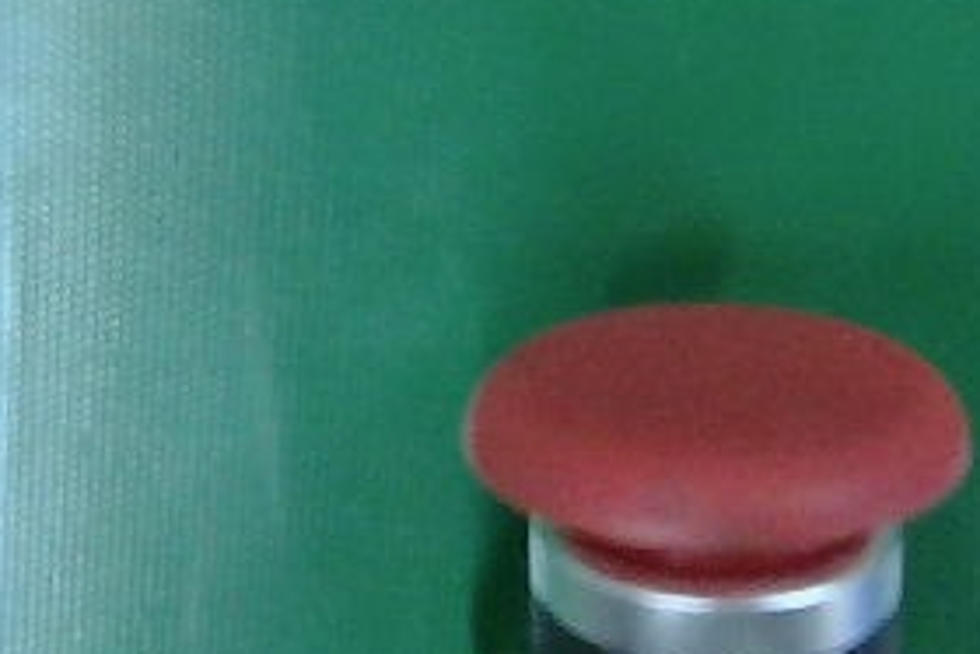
The longest side of the red button is approximately 4.1 cm.
Looking through the camera, the red button is about 12.7 cm away.
